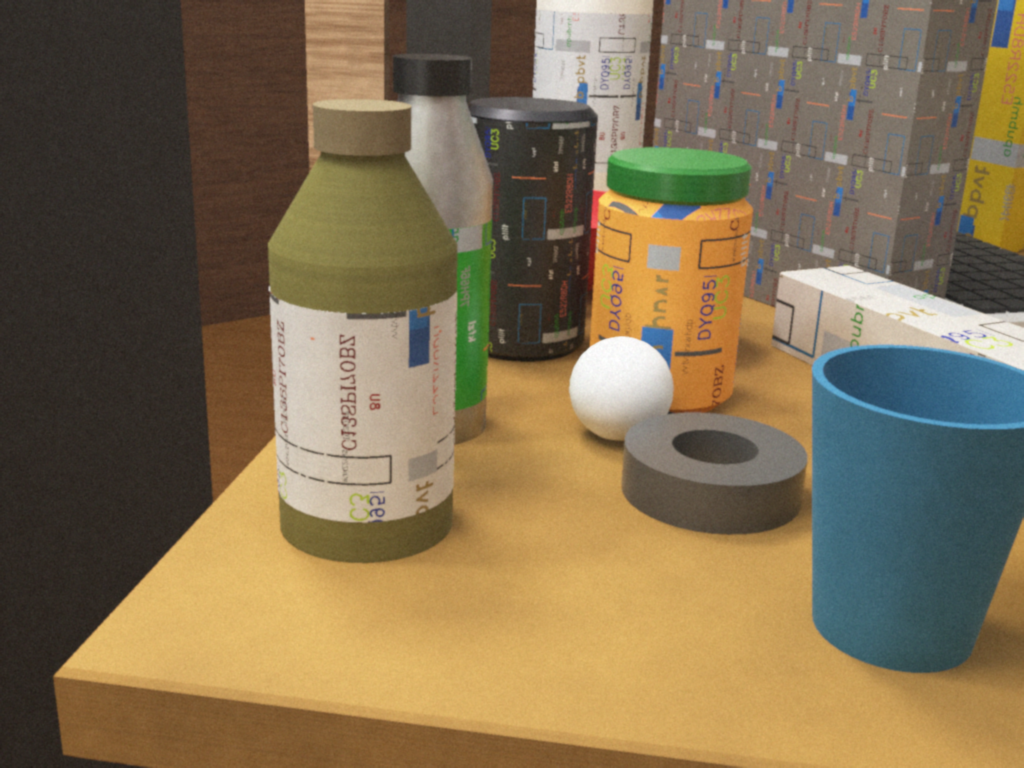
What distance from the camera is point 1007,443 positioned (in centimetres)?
28.2

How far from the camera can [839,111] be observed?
59.8 centimetres

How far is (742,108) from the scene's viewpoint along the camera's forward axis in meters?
0.66

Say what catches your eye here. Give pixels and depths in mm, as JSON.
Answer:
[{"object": "bottle", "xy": [363, 345], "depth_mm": 337}, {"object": "can", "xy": [538, 222], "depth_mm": 526}]

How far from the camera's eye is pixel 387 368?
0.34m

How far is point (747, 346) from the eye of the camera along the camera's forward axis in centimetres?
59.0

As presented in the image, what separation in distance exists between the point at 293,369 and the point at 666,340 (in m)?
0.18

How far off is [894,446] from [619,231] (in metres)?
0.20

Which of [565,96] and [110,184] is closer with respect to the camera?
[565,96]

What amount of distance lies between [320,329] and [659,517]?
0.464 ft

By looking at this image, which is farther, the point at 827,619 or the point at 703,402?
the point at 703,402

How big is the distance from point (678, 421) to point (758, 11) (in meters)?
0.31

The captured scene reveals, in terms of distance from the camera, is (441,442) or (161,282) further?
(161,282)

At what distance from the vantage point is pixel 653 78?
14.627 feet

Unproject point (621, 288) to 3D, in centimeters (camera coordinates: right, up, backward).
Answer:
(4.7, 4.1, -47.5)

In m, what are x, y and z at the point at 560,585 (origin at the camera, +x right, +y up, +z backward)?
(0.015, -0.064, -0.354)

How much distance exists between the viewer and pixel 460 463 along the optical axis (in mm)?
438

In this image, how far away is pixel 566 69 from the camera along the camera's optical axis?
0.83m
